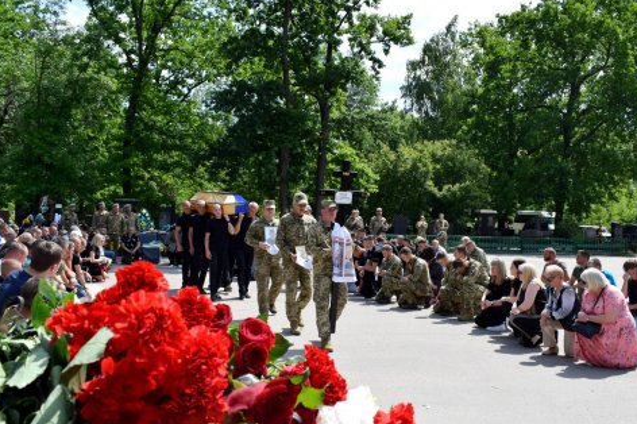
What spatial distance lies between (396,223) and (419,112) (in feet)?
88.8

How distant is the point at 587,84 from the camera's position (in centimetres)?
4279

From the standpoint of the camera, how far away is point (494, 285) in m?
13.1

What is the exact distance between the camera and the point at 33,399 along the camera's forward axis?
162 cm

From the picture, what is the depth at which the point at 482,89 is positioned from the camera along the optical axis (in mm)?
44416

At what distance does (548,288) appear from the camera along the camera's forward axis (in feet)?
36.5

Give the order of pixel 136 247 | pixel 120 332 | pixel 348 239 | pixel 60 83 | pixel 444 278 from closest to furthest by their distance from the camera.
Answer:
pixel 120 332
pixel 348 239
pixel 444 278
pixel 136 247
pixel 60 83

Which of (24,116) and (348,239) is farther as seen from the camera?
(24,116)

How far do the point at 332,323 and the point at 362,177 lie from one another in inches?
988

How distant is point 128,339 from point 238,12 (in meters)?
31.7

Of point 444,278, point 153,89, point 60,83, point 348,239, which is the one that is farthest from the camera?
point 153,89

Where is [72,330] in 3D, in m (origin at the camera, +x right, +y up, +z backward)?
(-0.56, -0.27, -1.70)

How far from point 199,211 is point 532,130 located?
99.9 feet

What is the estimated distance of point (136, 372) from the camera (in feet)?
5.13

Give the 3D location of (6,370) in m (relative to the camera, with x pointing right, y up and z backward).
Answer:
(-0.71, -0.36, -1.70)

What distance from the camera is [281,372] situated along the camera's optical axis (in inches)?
82.9

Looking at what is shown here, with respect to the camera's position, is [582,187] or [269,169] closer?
[269,169]

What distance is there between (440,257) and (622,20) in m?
31.2

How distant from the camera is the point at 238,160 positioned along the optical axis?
30561 mm

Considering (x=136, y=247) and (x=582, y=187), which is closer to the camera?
(x=136, y=247)

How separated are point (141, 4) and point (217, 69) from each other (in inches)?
194

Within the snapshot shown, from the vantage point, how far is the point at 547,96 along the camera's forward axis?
4249 centimetres

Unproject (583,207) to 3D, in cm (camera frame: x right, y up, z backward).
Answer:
(1488, 27, -4116)
